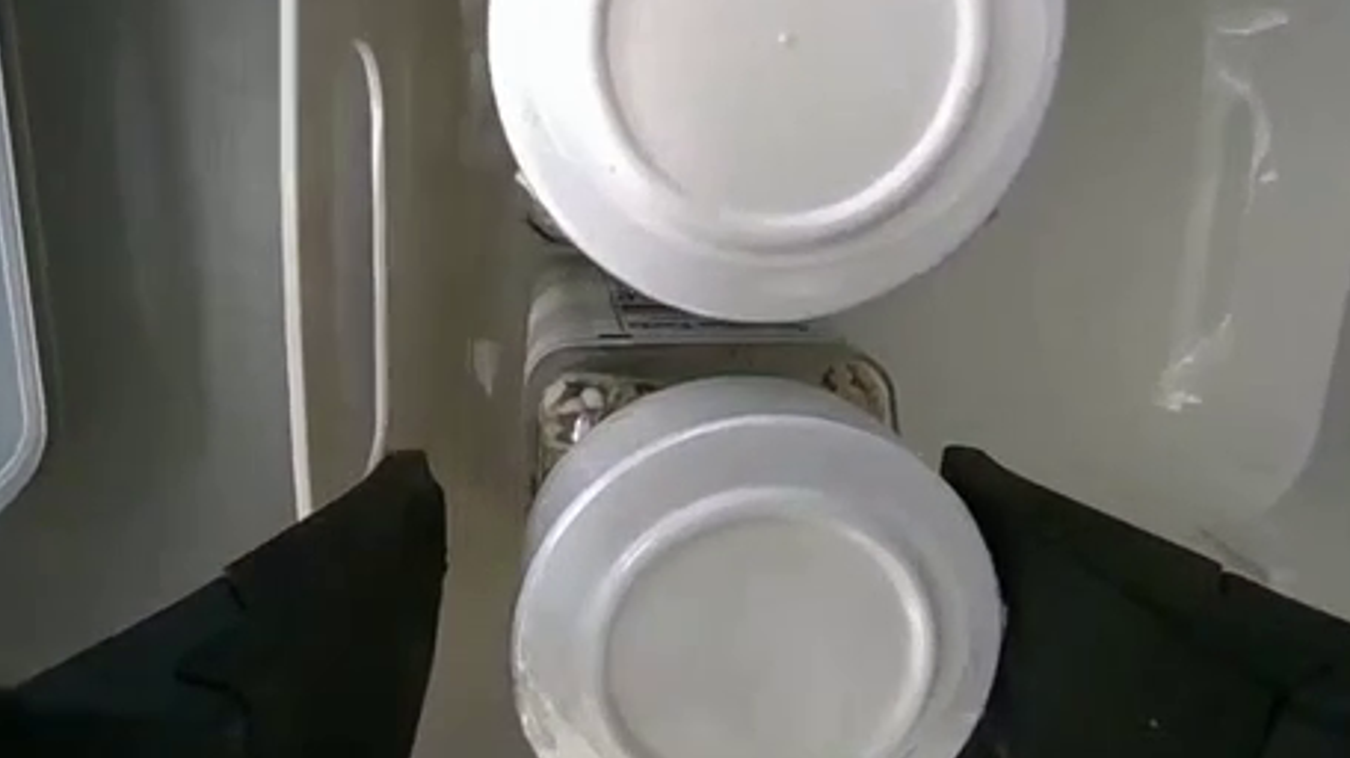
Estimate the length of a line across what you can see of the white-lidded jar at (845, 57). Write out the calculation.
Actual size: about 4.3 cm
Edge pixels: (489, 57), (1055, 57)
Size in the image = 1055 - 489 = 566 px
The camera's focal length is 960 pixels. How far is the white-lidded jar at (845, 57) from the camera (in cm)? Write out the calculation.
Distance from the camera = focal length * actual size / size in the image = 960 * 4.3 / 566 = 7.3 cm
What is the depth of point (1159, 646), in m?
0.068
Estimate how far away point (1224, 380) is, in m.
0.189
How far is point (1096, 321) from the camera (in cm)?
18.6
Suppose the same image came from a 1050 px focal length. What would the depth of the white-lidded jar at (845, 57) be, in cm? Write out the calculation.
Distance from the camera = focal length * actual size / size in the image = 1050 * 4.3 / 566 = 8.0 cm
